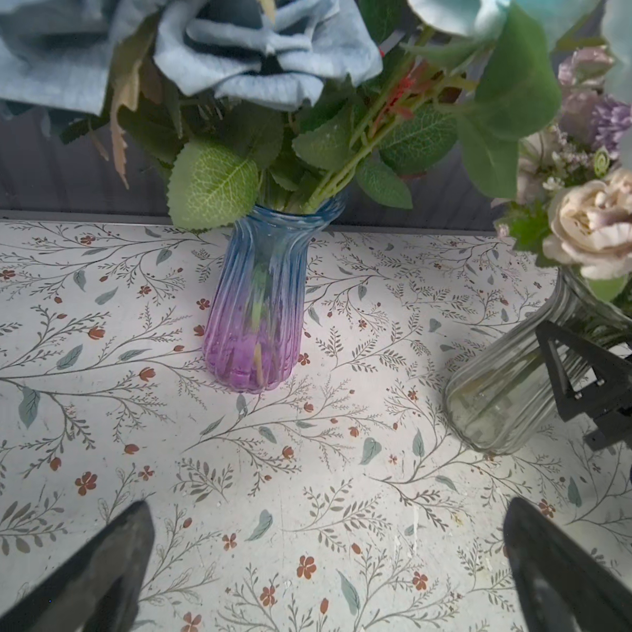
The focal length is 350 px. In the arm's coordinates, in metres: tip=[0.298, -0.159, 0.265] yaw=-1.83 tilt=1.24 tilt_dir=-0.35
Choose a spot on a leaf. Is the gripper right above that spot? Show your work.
Leaf: pixel (264, 514)
Where the gripper would land: (242, 626)
Error right in the picture ≈ 0.009 m
Error up in the picture ≈ 0.073 m
Picture right, in the arm's axes = (cos(yaw), sin(yaw)) = (cos(-1.83), sin(-1.83)) = (-0.256, -0.967)
Picture up, in the arm's axes = (-sin(yaw), cos(yaw)) = (0.967, -0.256)
Move = error right × picture right + error up × picture up = 0.009 × (-0.256, -0.967) + 0.073 × (0.967, -0.256) = (0.068, -0.027) m
New position = tip + move = (0.298, -0.159) + (0.068, -0.027) = (0.366, -0.186) m
Length of the move = √(0.068² + (-0.027)²) = 0.073 m
Lined up (within 0.02 m)? 0.073 ≥ 0.02, so no
